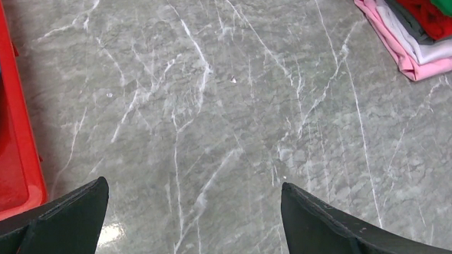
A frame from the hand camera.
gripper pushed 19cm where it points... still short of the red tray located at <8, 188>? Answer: No
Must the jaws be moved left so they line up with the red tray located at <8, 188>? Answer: Yes
